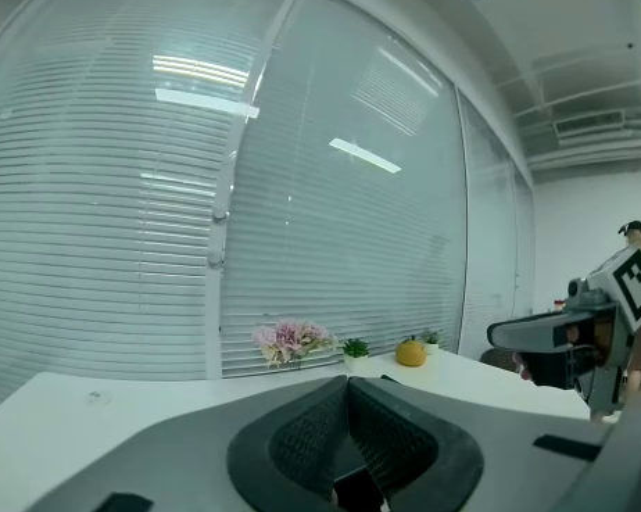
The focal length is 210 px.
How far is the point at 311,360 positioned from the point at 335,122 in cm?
70.9

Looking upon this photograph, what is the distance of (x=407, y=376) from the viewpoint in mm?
469

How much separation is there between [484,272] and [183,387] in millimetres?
1381

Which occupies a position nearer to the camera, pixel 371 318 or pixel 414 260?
pixel 371 318

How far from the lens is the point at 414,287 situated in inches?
28.46

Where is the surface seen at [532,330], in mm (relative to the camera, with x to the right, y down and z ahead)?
(191, 64, 128)

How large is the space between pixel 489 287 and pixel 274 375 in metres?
1.24

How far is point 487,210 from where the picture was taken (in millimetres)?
1019

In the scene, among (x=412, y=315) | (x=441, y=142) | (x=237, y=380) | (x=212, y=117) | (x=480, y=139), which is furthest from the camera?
(x=480, y=139)

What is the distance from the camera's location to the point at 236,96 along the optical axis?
471 mm

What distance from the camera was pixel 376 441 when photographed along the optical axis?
0.213ft

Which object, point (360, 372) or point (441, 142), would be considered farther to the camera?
point (441, 142)

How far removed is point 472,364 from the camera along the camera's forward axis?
523mm

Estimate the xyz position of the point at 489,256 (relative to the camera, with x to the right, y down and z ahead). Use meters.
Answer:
(0.977, -0.021, 1.005)

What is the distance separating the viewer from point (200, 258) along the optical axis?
428 mm

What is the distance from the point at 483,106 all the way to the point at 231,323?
2067 mm

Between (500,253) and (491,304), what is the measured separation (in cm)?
34.7

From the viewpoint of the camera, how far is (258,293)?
1.612 ft

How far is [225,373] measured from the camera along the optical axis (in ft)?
1.41

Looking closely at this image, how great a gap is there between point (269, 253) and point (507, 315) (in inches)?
66.27

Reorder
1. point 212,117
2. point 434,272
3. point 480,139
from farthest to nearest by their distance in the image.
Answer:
1. point 480,139
2. point 434,272
3. point 212,117

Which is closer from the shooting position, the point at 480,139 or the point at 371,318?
the point at 371,318

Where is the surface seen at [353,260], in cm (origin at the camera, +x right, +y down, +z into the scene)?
(9.6, 1.2, 61.3)
